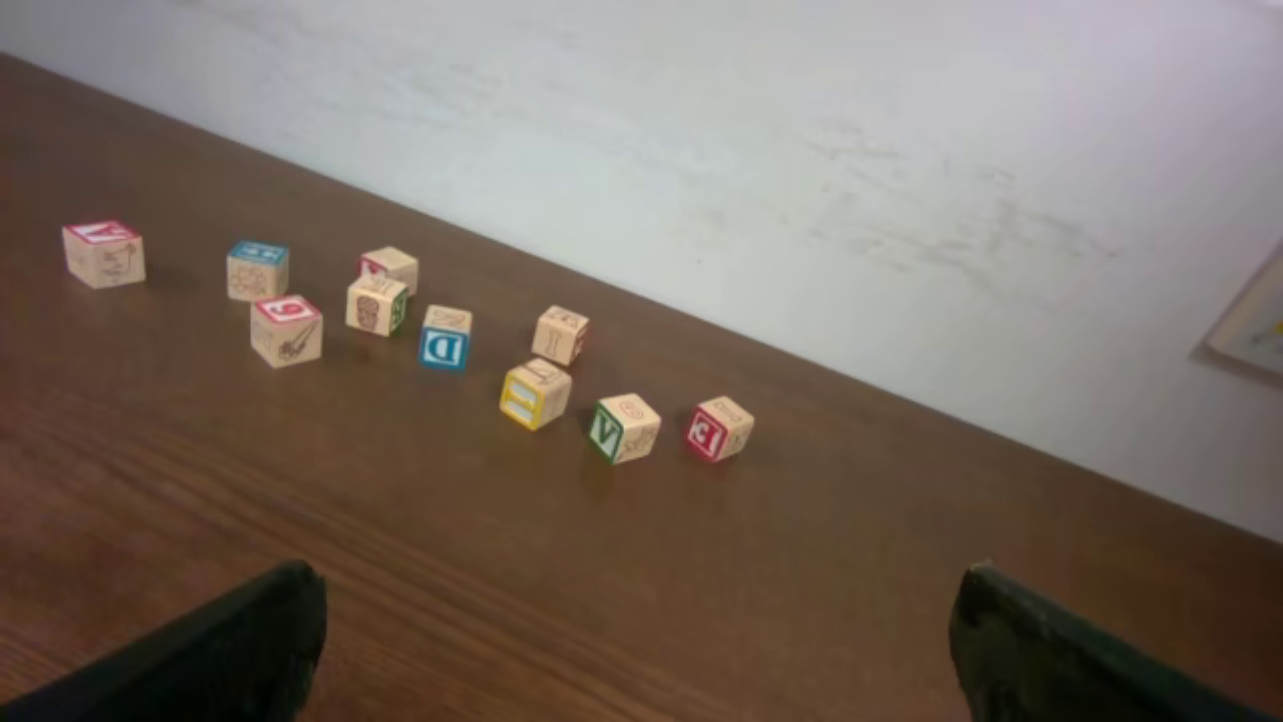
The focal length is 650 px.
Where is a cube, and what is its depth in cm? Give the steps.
Pixel: (287, 319)
Endpoints: (286, 297), (286, 366)
Span in the image = 366 - 297 = 69 px
Physical span ≈ 4.2 cm
Distance = focal length · physical span / span in the image = 650 · 4.2 / 69 = 39.6 cm
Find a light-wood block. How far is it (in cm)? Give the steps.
Pixel: (718, 430)
Endpoints: (704, 458), (732, 402)
Span in the image = √((732 - 704)² + (458 - 402)²) = 63 px
Physical span ≈ 4.2 cm
Distance = focal length · physical span / span in the image = 650 · 4.2 / 63 = 43.3 cm
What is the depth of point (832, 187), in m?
0.566
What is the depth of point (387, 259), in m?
0.484
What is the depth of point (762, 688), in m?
0.295
